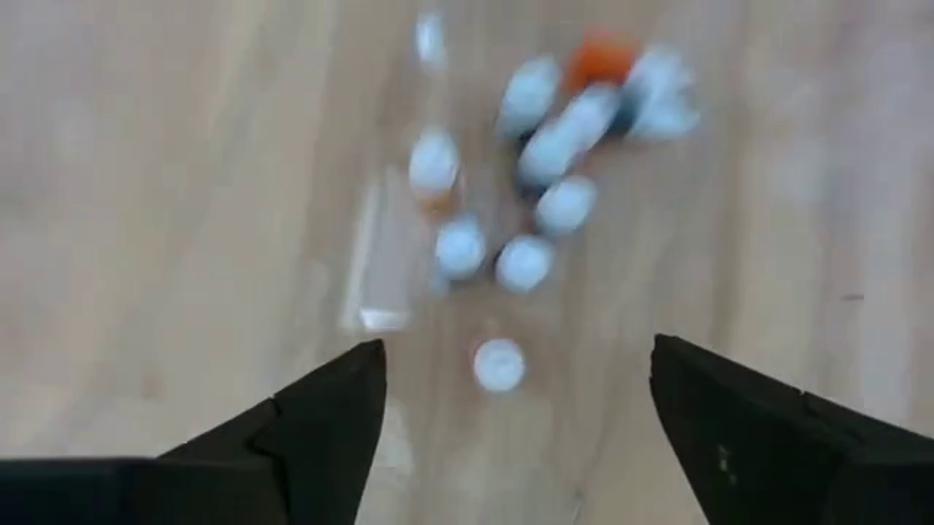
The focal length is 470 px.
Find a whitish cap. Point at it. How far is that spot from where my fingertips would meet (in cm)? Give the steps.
Where the fingertips would meet: at (514, 350), depth ≈ 11.0 cm
Whitish cap: at (498, 359), depth ≈ 16.4 cm
Forward = object depth - fingertip depth = 16.4 - 11.0 = 5.4 cm
Right of the fingertips ≈ -0.1 cm
Down from the fingertips ≈ 1.3 cm
Distance = sqrt(forward^2 + right^2 + down^2) = sqrt(5.4^2 + (-0.1)^2 + 1.3^2) = 5.6 cm
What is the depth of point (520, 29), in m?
0.208
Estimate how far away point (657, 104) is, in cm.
19.4
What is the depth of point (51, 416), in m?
0.183
